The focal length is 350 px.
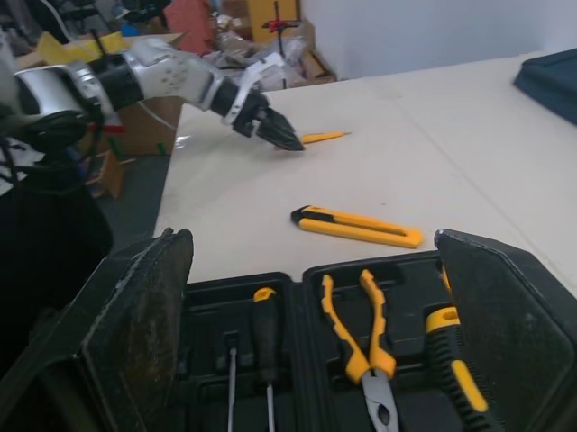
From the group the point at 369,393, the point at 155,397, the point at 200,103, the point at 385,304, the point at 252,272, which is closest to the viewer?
the point at 155,397

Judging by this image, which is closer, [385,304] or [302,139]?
[385,304]

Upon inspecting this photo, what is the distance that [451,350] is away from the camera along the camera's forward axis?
24.0 centimetres

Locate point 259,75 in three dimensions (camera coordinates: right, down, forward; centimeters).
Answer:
(-3.9, -19.0, 46.9)

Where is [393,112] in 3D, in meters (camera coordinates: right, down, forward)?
(0.172, -0.173, 0.576)

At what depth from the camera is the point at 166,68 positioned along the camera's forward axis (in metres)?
0.408

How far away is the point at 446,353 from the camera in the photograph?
0.787 feet

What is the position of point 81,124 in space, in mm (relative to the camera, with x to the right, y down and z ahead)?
(-205, -92, 348)

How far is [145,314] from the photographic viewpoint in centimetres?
6.6

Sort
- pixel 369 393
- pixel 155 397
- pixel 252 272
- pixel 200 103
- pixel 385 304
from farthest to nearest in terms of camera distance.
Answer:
1. pixel 200 103
2. pixel 252 272
3. pixel 385 304
4. pixel 369 393
5. pixel 155 397

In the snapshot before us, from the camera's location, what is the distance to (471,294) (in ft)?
0.264

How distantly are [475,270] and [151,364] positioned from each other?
0.232ft

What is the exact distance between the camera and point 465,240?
0.270 feet

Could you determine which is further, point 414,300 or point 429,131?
point 429,131

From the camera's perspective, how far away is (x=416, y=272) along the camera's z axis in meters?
0.298

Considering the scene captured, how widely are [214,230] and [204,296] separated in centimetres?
10.4

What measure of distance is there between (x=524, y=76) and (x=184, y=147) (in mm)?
564

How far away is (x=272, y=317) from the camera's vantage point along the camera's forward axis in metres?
0.275

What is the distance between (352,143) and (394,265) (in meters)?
0.253

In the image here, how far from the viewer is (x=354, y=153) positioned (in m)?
0.487

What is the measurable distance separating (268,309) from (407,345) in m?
0.107

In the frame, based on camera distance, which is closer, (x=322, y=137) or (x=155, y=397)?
(x=155, y=397)

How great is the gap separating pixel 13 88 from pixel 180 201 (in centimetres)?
19.6
